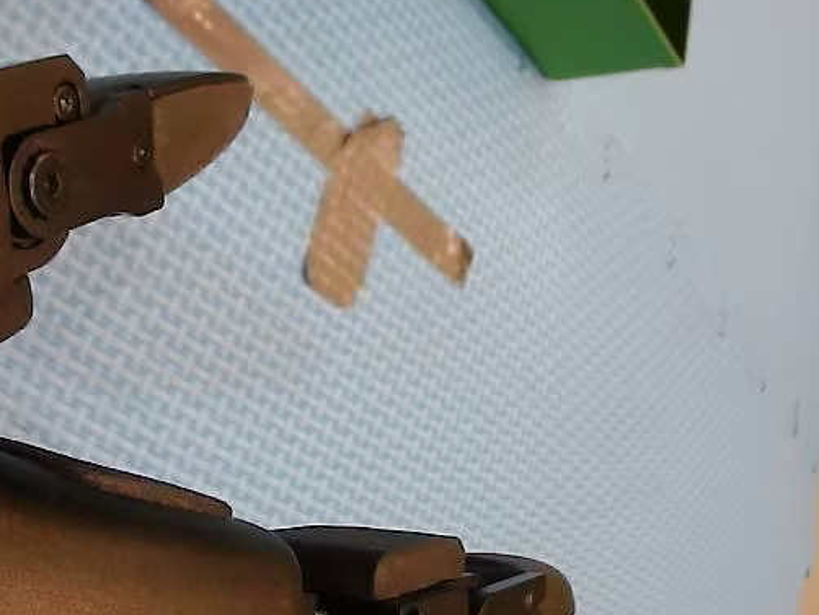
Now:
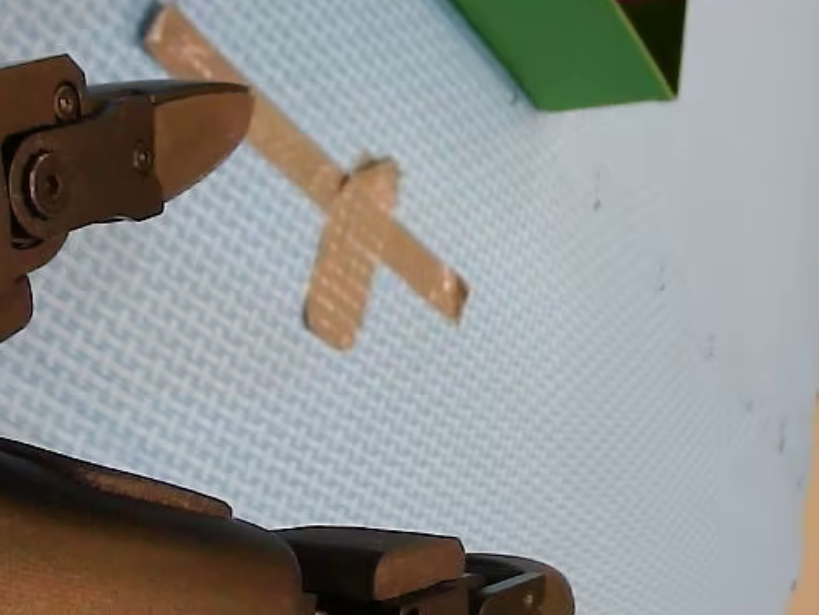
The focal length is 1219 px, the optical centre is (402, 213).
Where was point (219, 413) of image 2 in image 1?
[215, 365]
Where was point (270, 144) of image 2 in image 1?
[269, 98]
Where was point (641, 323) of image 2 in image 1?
[652, 298]
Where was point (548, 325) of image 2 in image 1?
[556, 294]
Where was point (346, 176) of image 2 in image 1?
[348, 134]
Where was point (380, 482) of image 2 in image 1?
[382, 443]
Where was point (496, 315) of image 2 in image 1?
[502, 281]
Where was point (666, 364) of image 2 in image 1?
[677, 340]
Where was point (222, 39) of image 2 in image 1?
out of view
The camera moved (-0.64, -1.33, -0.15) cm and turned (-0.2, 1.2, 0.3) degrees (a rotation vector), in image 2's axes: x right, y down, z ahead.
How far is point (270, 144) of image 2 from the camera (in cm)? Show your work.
Match in image 1: (269, 98)
Lens distortion: small
Without the rotation = (269, 98) rotated by (0.2, -1.2, -0.3) degrees = (242, 94)
Shift in y = 94 − 144 = -50 px
Pixels from centre = 94 − 213 = -119 px
Depth = (focal length × move down − pixels from centre × move ahead) ÷ shift = (1219 × (-1.33) − (-119) × (-0.15)) ÷ (-50) = (-1621.27 − 17.85) ÷ (-50) = -1639.12 ÷ (-50) = 32.8 cm
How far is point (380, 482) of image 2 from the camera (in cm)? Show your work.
Match in image 1: (382, 443)
Lens distortion: too large to triangulate
Estimated depth ≈ 34.6 cm
